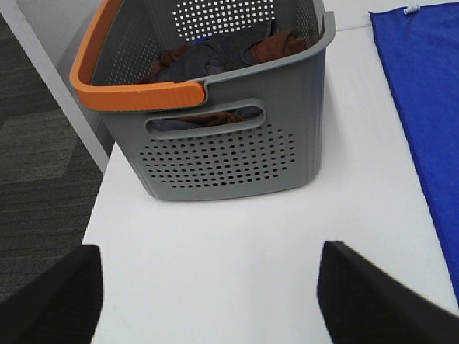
(1) The gripper tips — how far from the grey perforated basket at (268, 153)?
(A) 465 mm (B) 711 mm (C) 304 mm
Solution: (C) 304 mm
